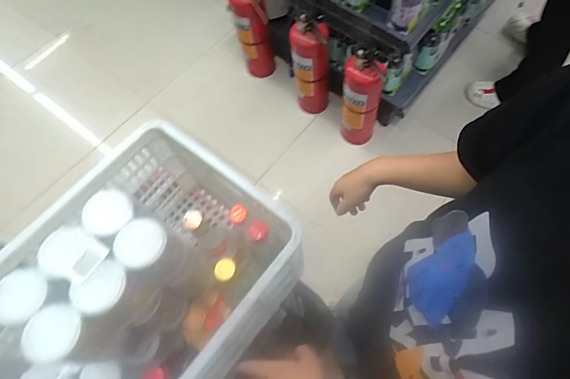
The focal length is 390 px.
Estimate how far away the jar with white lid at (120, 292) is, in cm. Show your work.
Endpoints: (73, 285), (167, 326)
True size ~ 14.8 cm
Size in pixels = sqrt((167 - 73)**2 + (326 - 285)**2) = 103 px
Depth = focal length * true size / size in pixels = 390 * 14.8 / 103 = 56.0 cm
